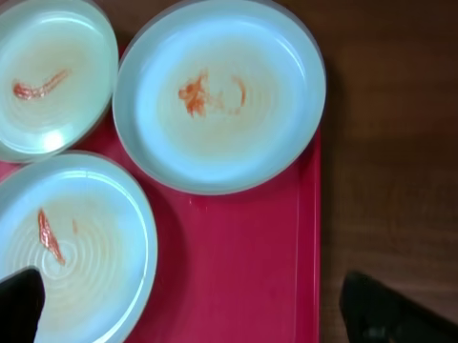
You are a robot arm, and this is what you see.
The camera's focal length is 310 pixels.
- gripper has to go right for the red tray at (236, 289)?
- Yes.
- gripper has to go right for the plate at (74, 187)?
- No.
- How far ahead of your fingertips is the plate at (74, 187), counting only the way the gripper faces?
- 17.7 centimeters.
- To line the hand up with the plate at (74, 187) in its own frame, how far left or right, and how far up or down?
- Left by 10.8 centimeters / down by 6.0 centimeters.
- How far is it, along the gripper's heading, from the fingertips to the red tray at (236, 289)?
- 11.0 centimeters.
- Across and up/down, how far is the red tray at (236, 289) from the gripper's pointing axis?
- Right by 3.4 centimeters / down by 11.4 centimeters.
